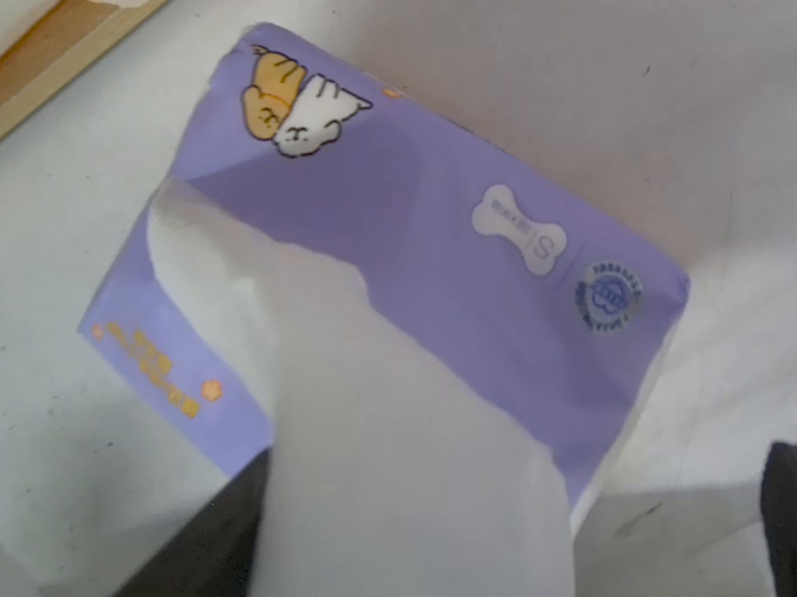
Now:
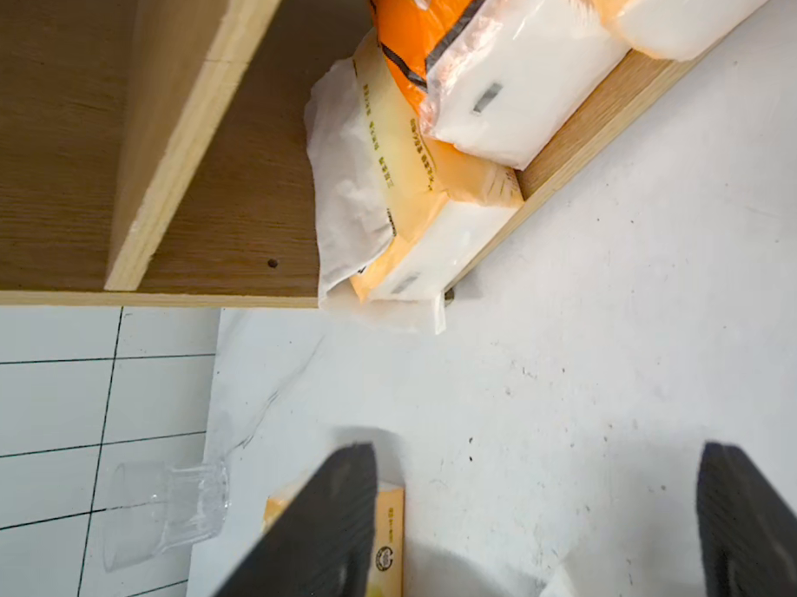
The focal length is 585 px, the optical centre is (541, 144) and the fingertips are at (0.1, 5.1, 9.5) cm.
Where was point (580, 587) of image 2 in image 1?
out of view
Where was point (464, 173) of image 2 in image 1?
out of view
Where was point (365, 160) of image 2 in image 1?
out of view
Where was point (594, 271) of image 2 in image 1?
[44, 234]
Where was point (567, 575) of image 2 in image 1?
out of view
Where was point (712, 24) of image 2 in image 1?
out of view
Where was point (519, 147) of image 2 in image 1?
out of view
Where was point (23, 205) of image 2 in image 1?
out of view
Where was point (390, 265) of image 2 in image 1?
out of view
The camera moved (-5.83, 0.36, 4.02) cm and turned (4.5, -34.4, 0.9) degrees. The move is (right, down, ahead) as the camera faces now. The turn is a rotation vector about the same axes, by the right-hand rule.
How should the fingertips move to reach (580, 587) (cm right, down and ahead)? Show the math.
In image 1: out of view, so can't triangulate
Estimated depth ≈ 18.9 cm
Right of the camera ≈ 1.3 cm
Down from the camera ≈ 13.4 cm
From the fingertips = (right, down, depth) − fingertips = (1.3, 13.4, 18.9) − (0.1, 5.1, 9.5) = (1.2, 8.3, 9.4) cm
Is that point where the fingertips would close? no
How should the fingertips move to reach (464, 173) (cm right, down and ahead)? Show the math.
In image 1: out of view, so can't triangulate
Estimated depth ≈ 26.3 cm
Right of the camera = (x − centre x) × depth / focal length = (464 − 541) × 26.3 / 585 = -3.5 cm
Down from the camera = (y − centre y) × depth / focal length = (173 − 144) × 26.3 / 585 = 1.3 cm
From the fingertips = (right, down, depth) − fingertips = (-3.5, 1.3, 26.3) − (0.1, 5.1, 9.5) = (-3.6, -3.8, 16.8) cm
Is that point where the fingertips would close? no
